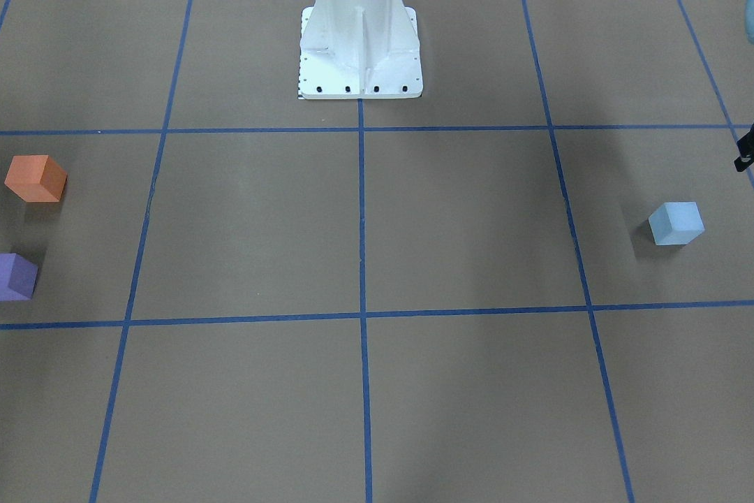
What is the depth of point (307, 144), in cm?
97.2
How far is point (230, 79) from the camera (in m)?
1.028
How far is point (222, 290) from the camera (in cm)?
84.3
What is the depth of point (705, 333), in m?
0.849
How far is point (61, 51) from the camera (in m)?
1.039
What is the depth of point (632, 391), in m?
0.802
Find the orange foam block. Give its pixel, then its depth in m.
(33, 178), 0.842 m
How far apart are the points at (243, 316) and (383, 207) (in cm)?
32.3
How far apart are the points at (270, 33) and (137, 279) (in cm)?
62.4
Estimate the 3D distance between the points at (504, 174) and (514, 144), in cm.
8.0
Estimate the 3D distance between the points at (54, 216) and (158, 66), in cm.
38.5
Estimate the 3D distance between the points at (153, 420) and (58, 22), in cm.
92.3
